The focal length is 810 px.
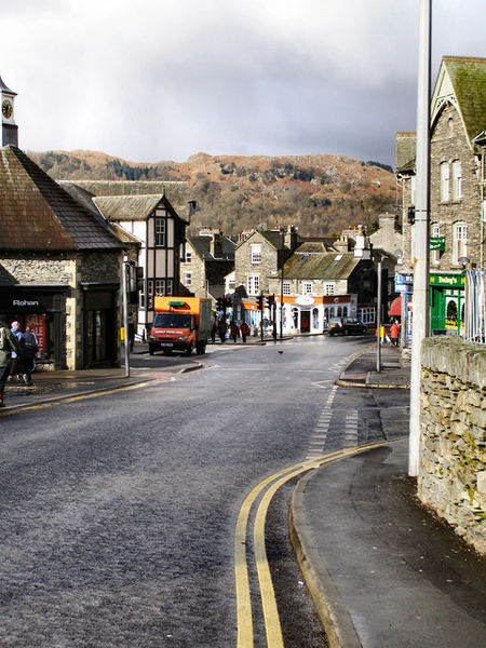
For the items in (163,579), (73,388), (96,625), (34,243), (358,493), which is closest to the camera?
(96,625)

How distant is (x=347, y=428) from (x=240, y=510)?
785 cm

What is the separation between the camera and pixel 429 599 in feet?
22.3

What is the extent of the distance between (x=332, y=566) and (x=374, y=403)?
1506 cm

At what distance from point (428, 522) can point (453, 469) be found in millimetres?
904

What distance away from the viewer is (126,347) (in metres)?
27.5

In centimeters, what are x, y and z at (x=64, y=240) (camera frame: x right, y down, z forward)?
(-678, -318, 3066)

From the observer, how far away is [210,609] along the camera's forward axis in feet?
22.5

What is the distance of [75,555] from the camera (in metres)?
8.09

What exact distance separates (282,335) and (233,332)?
15.4m

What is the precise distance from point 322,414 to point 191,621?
1370 centimetres

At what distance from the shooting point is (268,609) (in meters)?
6.89

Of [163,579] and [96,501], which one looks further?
[96,501]

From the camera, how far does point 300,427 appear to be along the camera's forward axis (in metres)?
17.8

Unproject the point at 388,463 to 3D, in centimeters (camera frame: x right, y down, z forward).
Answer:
(234, 225, 1301)

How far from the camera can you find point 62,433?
15.3m

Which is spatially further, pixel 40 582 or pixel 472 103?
pixel 472 103

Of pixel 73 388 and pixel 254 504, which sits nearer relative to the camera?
pixel 254 504

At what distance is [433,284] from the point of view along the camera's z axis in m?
38.5

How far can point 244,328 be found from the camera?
2549 inches

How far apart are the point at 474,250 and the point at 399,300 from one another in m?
13.6

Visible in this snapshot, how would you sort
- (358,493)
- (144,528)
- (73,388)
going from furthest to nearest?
(73,388) → (358,493) → (144,528)

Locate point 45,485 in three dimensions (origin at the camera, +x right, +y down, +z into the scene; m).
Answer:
(-2.68, 2.20, 11.00)
